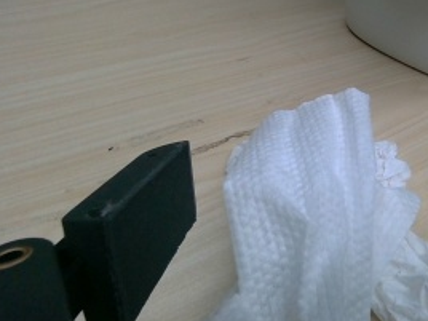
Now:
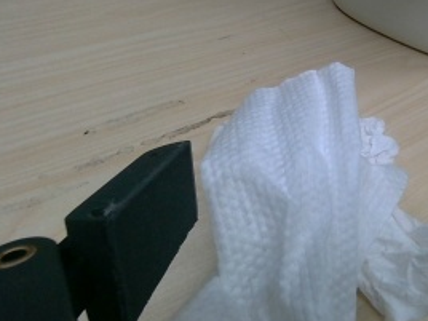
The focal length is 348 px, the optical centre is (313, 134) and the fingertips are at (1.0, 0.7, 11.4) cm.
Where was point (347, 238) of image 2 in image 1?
[362, 260]
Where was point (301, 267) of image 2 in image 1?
[319, 287]
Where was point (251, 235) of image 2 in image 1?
[270, 254]
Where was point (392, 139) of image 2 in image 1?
[404, 163]
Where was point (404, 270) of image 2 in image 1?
[417, 293]
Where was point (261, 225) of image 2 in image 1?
[280, 245]
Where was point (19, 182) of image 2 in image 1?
[48, 195]
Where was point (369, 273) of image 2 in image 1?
[383, 295]
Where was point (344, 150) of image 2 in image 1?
[360, 174]
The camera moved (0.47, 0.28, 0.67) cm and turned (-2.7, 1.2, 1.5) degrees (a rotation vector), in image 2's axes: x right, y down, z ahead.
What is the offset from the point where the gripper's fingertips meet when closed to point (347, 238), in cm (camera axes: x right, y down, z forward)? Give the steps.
In image 1: (362, 260)
Lens distortion: small
Without the rotation = (362, 260) rotated by (2.7, -1.2, -1.5) degrees = (357, 240)
Disparity in x = 357 - 347 = 10 px
Pixels from centre = 357 - 313 = 44 px
Depth = (focal length × move right - pixels from centre × move ahead) / disparity = (348 × 0.47 - 44 × 0.67) / 10 = (163.56 - 29.48) / 10 = 134.08 / 10 = 13.4 cm
Right of the camera = (x - centre x) × depth / focal length = (347 - 313) × 13.4 / 348 = 1.3 cm
Down from the camera = (y - centre y) × depth / focal length = (238 - 134) × 13.4 / 348 = 4.0 cm
From the fingertips = (right, down, depth) - fingertips = (1.3, 4.0, 13.4) - (1.0, 0.7, 11.4) = (0.3, 3.3, 2.0) cm
If I closed now, would that point be between the fingertips? no
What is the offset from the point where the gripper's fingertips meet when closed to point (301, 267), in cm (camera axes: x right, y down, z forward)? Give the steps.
In image 1: (319, 287)
Lens distortion: small
Without the rotation = (319, 287) rotated by (2.7, -1.2, -1.5) degrees = (315, 268)
Disparity in x = 315 - 301 = 14 px
Pixels from centre = 315 - 313 = 2 px
Depth = (focal length × move right - pixels from centre × move ahead) / disparity = (348 × 0.47 - 2 × 0.67) / 14 = (163.56 - 1.34) / 14 = 162.22 / 14 = 11.6 cm
Right of the camera = (x - centre x) × depth / focal length = (301 - 313) × 11.6 / 348 = -0.4 cm
Down from the camera = (y - centre y) × depth / focal length = (267 - 134) × 11.6 / 348 = 4.4 cm
From the fingertips = (right, down, depth) - fingertips = (-0.4, 4.4, 11.6) - (1.0, 0.7, 11.4) = (-1.4, 3.7, 0.2) cm
If I closed now, would that point be between the fingertips? no
